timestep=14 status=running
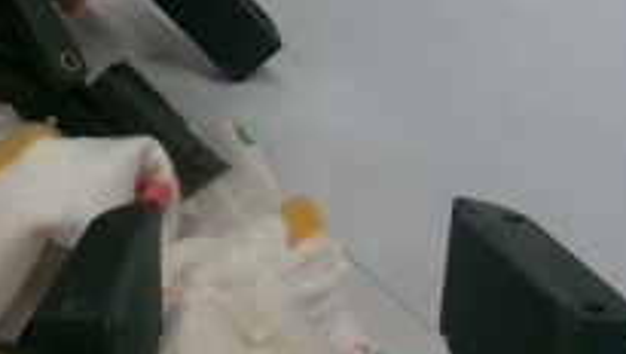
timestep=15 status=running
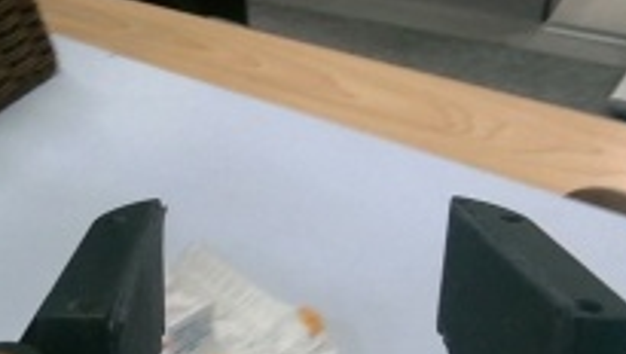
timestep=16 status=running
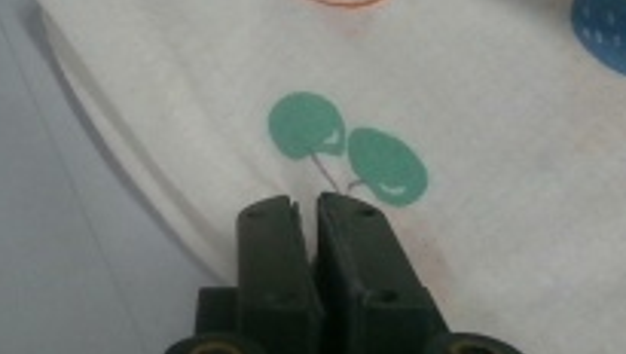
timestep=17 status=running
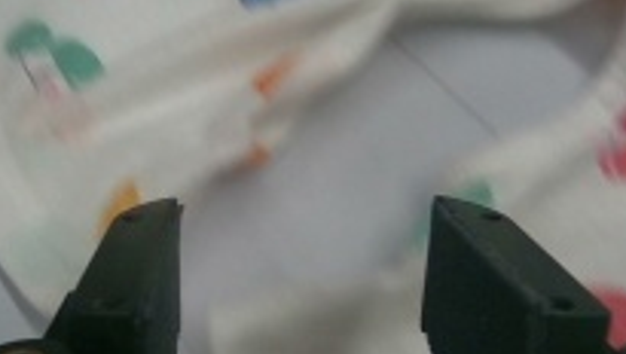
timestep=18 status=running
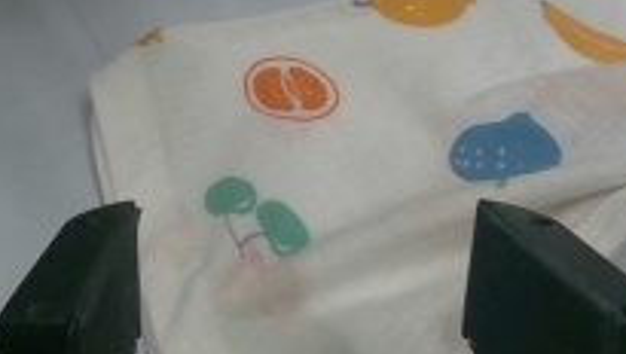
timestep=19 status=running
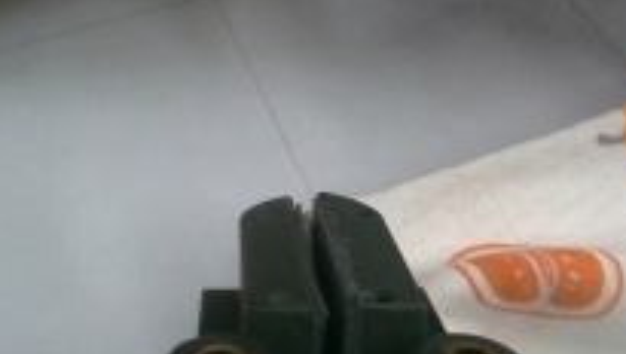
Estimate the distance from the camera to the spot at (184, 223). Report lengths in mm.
150
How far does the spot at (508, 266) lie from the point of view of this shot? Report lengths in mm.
131
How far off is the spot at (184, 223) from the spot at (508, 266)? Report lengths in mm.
69
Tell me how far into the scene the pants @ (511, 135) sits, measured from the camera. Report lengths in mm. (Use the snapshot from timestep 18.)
190
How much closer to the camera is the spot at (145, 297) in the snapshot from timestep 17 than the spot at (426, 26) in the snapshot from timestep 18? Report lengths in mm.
148
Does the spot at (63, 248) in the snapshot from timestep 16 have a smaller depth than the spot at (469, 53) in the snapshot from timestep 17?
Yes
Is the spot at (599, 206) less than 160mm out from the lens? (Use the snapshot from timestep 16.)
Yes
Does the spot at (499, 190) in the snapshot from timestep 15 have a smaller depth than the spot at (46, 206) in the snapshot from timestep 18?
No
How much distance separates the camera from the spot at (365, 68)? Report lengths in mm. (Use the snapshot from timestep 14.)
229
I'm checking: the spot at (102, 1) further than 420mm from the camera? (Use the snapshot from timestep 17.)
No
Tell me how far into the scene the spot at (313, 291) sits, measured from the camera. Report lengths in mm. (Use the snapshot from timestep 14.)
160
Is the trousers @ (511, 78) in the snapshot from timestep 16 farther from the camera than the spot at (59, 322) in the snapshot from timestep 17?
Yes
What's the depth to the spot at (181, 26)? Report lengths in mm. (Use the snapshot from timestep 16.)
123
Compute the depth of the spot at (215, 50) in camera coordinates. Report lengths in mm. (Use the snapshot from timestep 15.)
522
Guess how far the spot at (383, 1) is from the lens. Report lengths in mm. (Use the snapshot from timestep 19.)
193
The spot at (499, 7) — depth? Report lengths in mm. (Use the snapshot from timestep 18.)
227
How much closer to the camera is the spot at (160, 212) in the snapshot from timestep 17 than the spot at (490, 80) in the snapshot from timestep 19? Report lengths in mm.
76
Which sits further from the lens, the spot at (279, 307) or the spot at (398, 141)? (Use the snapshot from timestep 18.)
spot at (398, 141)
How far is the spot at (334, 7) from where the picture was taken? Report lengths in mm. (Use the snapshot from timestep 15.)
1864
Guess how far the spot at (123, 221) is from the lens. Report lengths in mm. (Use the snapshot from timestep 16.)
114
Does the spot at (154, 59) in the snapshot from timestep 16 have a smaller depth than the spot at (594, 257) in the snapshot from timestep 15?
Yes
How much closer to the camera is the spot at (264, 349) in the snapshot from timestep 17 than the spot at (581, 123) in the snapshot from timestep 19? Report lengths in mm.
28
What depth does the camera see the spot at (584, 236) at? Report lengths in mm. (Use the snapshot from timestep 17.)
160
